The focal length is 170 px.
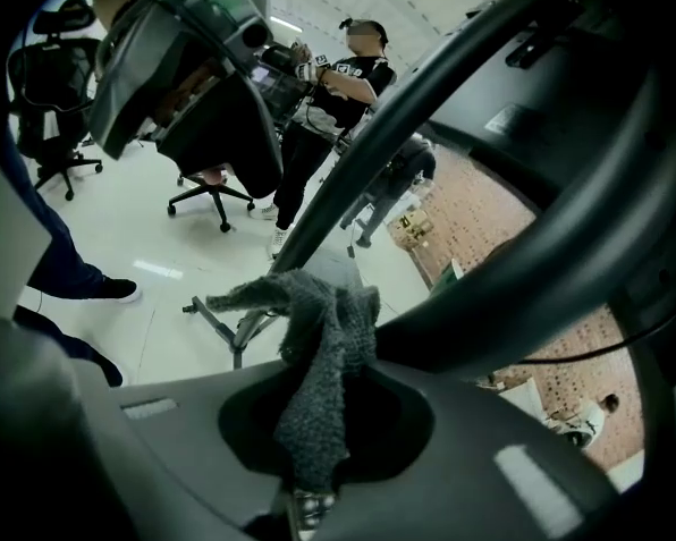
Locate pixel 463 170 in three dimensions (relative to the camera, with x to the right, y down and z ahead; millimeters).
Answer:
(2534, -1989, 2698)

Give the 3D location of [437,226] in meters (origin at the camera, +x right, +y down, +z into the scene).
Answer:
(1.921, -0.846, 2.991)

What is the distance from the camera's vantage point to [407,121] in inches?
5.50

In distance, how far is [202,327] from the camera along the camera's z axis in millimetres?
621

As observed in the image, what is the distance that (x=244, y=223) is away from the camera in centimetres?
115.9

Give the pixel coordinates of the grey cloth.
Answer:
(315, 349)

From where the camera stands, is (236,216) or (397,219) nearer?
(236,216)

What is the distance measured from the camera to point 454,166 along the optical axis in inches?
113.22

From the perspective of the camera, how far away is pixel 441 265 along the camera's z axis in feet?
9.08

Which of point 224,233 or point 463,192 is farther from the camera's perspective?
point 463,192

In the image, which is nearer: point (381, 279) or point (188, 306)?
point (188, 306)

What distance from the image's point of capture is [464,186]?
2659mm

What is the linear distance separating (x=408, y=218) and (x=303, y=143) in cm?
280.5

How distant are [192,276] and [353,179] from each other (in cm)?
94.2

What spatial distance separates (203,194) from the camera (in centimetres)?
104.6

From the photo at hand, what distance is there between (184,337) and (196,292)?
23.6 cm

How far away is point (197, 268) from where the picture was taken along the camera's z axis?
0.76 meters

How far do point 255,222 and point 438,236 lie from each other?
120.92 inches
